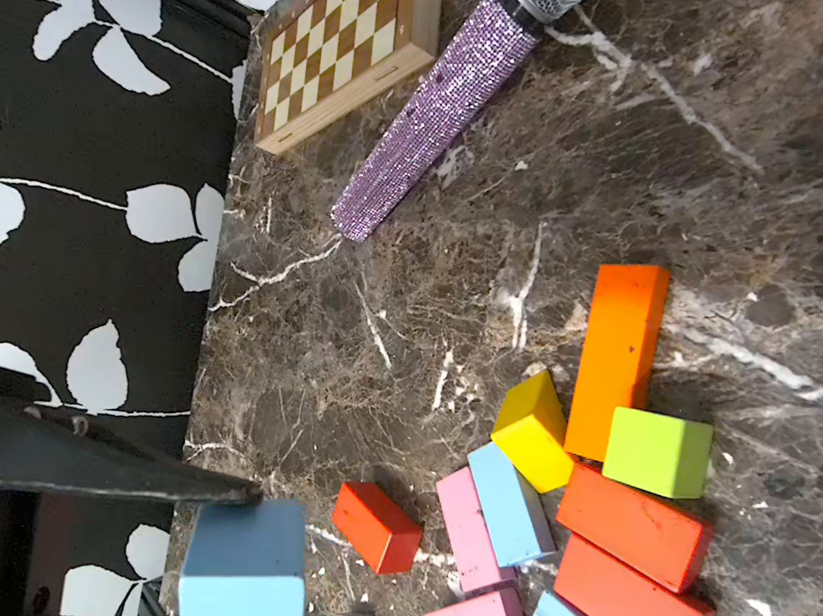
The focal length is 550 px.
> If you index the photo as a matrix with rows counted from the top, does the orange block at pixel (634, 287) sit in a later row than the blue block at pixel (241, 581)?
no
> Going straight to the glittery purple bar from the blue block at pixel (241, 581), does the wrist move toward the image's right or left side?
right
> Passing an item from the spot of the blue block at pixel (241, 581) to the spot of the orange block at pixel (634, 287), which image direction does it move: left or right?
right
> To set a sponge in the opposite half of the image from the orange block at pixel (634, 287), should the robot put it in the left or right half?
left
